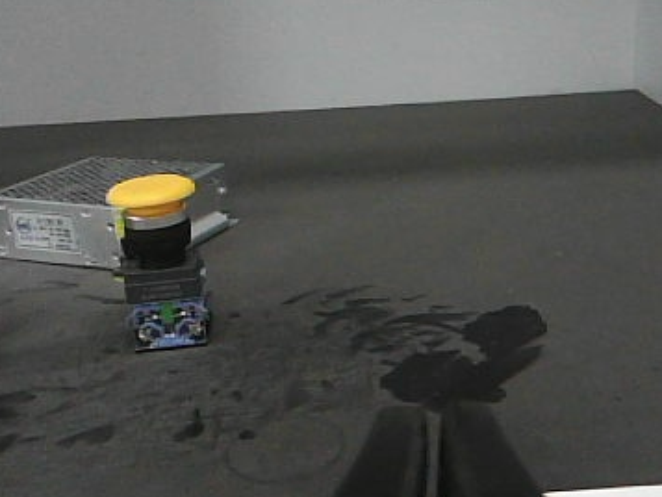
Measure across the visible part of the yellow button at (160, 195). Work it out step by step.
Real size ≈ 3.6 cm
Endpoints: (106, 195), (190, 195)
Size in the image = 190 - 106 = 84 px
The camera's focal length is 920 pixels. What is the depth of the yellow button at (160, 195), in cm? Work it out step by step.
Distance = focal length * real size / size in the image = 920 * 3.6 / 84 = 39.4 cm
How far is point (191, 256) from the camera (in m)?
0.435
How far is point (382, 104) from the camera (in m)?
0.976
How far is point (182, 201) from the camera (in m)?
0.420
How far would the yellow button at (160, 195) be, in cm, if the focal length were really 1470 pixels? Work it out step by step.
Distance = focal length * real size / size in the image = 1470 * 3.6 / 84 = 63.0 cm
